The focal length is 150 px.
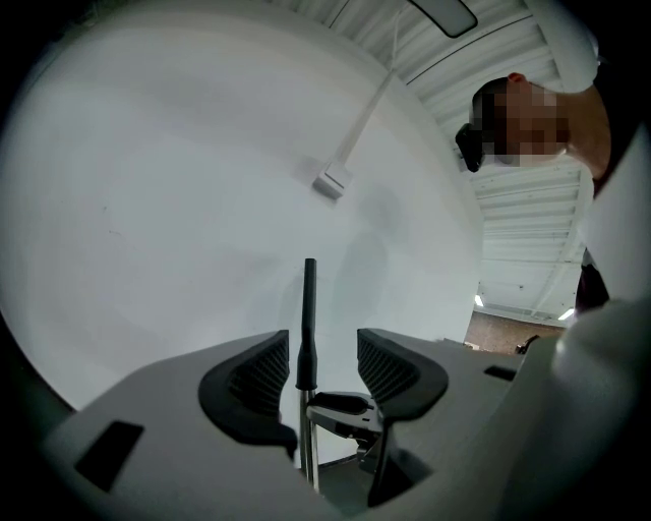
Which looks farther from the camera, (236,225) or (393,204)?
(393,204)

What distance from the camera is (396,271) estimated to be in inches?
22.31

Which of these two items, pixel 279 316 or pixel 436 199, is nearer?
pixel 279 316

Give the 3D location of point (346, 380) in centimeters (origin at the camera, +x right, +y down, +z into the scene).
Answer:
(7.6, 44.1, 47.0)

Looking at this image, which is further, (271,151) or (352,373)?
(352,373)

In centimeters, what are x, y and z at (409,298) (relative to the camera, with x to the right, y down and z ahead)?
(37.2, 17.7, 61.9)

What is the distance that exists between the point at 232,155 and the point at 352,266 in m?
0.454

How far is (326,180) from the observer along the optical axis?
37.8cm

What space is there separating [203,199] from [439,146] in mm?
1460

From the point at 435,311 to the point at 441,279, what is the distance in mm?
197

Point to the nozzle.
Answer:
(307,305)

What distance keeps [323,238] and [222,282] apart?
0.919ft

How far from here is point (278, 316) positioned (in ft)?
1.207

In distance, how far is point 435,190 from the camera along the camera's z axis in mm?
743

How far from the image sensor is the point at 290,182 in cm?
37.7

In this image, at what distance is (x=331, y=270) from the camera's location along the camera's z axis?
435 millimetres

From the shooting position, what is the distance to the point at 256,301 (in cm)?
34.5

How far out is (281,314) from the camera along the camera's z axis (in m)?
0.371
